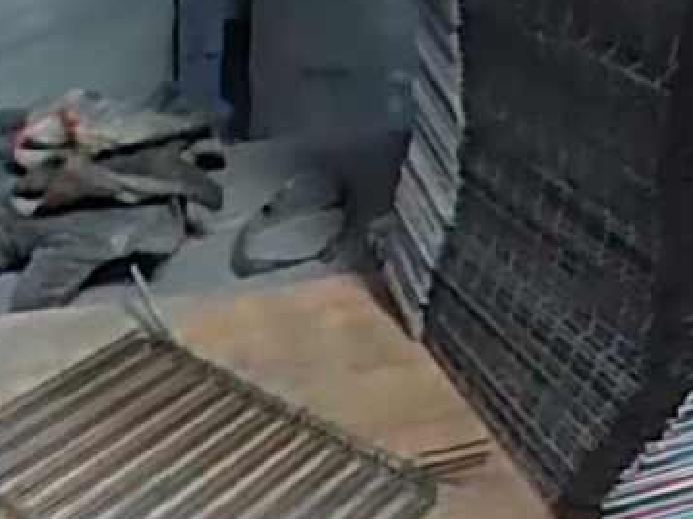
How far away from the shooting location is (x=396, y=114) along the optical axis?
1983mm

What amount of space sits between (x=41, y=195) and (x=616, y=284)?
425 mm

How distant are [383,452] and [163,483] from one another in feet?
0.460

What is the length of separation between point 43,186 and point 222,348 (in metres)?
0.183

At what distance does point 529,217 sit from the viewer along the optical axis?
83.8cm

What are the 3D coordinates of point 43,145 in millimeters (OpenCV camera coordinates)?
(-229, -86, 976)

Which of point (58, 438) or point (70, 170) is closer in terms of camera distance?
point (58, 438)

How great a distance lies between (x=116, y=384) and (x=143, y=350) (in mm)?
52

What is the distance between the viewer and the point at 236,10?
6.998 feet

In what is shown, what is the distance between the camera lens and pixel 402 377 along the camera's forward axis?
943mm

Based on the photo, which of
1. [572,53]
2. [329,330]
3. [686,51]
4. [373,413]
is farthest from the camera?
[329,330]

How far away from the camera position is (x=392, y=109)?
1.959 metres

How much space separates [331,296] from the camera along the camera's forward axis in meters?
1.016

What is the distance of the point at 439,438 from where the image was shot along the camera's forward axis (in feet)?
2.775

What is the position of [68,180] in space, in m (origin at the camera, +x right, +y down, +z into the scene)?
(-0.204, -0.058, 0.948)

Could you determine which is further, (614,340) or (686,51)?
(614,340)

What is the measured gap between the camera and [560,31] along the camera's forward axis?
2.493 ft

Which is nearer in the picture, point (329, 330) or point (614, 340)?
point (614, 340)

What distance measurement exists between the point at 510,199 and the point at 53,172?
0.337m

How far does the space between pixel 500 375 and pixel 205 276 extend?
0.259 meters

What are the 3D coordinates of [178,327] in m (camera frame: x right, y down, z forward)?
(-0.121, 0.049, 0.940)

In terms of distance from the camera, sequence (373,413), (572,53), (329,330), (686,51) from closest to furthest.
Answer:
(686,51)
(572,53)
(373,413)
(329,330)

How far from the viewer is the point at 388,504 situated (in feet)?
2.647
